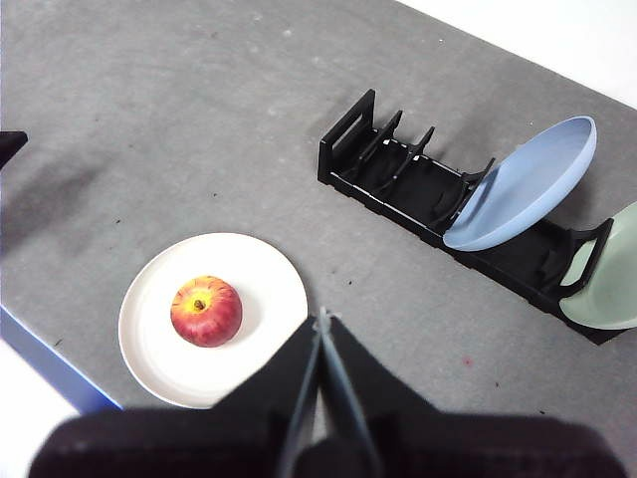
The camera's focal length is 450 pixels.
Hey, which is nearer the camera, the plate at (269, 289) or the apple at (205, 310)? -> the apple
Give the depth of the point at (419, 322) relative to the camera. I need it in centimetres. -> 52.6 cm
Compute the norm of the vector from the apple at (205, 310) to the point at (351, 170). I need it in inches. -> 10.6 in
